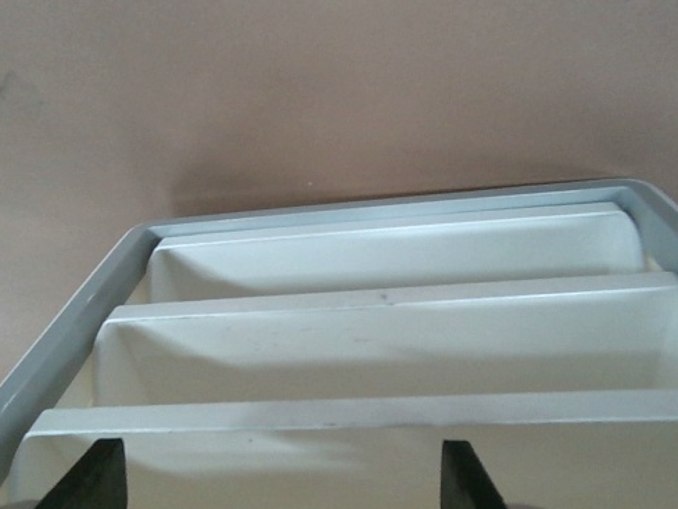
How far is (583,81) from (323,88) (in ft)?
0.415

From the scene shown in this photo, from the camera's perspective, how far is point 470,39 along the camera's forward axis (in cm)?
26.0

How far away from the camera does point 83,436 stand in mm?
182

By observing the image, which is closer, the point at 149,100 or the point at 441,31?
the point at 441,31

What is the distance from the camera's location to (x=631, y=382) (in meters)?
0.231

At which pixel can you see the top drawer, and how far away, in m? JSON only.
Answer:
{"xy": [563, 481], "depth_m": 0.176}

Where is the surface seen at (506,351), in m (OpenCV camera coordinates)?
(0.071, 0.041, 0.230)

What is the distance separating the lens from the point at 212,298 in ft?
1.040

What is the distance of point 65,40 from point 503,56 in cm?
22.5

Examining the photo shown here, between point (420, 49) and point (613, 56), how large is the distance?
8.9cm

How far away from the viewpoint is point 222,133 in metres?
0.296

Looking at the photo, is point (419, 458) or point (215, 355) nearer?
point (419, 458)

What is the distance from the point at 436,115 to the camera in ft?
0.918

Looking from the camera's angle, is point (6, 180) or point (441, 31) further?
point (6, 180)

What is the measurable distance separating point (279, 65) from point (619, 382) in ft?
0.712

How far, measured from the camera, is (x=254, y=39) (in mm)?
269

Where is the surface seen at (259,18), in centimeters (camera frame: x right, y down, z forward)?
(-3.9, -11.6, 26.4)

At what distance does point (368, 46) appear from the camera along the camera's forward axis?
26.6 cm
